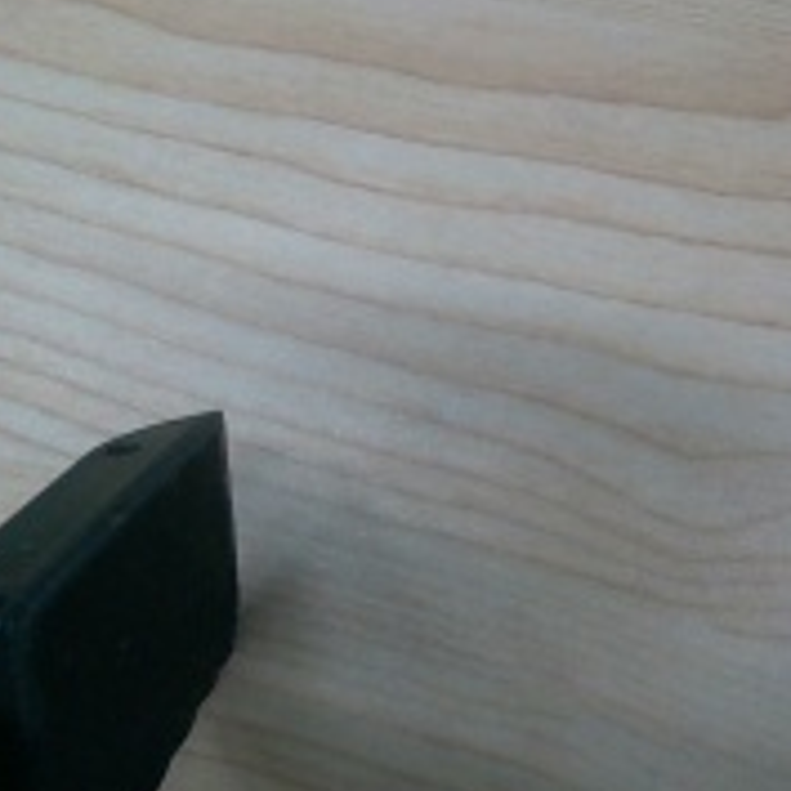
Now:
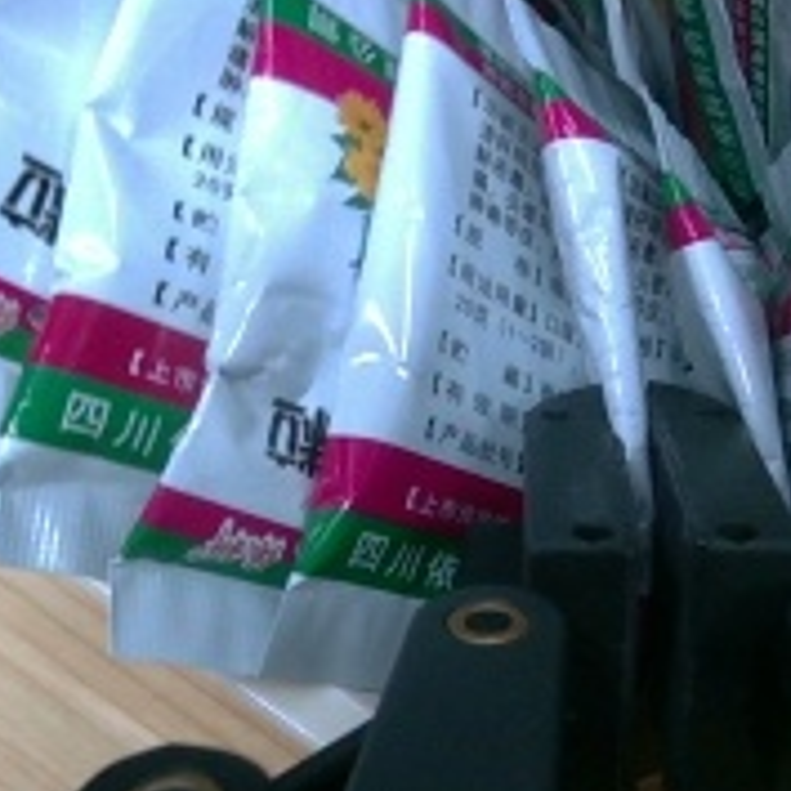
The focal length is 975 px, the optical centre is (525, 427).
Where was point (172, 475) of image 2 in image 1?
out of view
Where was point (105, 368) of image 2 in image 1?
out of view
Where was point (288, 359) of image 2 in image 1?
out of view
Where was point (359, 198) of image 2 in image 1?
out of view
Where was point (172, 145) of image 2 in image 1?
out of view
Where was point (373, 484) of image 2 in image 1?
out of view
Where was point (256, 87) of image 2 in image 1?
out of view
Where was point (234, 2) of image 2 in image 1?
out of view
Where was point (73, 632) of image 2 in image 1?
out of view
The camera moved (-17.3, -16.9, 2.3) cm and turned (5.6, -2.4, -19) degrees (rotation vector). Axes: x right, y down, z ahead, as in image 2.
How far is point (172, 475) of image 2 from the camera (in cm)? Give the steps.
Same point in image 1: out of view, so can't triangulate
Depth ≈ 8.5 cm
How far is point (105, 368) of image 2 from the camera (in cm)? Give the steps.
Same point in image 1: out of view, so can't triangulate
Depth ≈ 8.4 cm
